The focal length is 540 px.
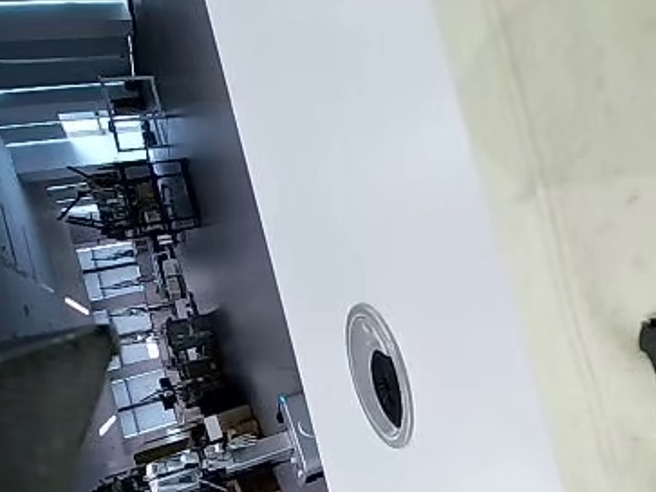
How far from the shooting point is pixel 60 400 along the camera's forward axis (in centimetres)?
8.2

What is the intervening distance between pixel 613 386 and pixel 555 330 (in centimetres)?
1.8

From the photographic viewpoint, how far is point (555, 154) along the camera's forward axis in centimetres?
10.7

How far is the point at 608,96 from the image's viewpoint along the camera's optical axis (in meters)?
0.093

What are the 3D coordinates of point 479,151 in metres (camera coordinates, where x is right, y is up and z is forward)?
(0.036, 0.023, 0.132)

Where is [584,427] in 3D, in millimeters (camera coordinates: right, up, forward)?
(56, -40, 110)

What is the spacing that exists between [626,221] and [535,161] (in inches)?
1.03

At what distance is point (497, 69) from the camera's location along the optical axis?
0.395 ft

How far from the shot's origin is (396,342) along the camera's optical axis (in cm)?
22.1

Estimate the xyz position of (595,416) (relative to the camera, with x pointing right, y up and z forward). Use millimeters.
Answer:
(57, -36, 106)

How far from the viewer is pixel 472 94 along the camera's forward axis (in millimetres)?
130

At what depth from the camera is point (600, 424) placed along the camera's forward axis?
105 millimetres

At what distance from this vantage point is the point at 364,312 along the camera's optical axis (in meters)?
0.251

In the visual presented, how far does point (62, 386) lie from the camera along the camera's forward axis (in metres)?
0.083

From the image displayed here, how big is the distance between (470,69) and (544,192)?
0.036 m
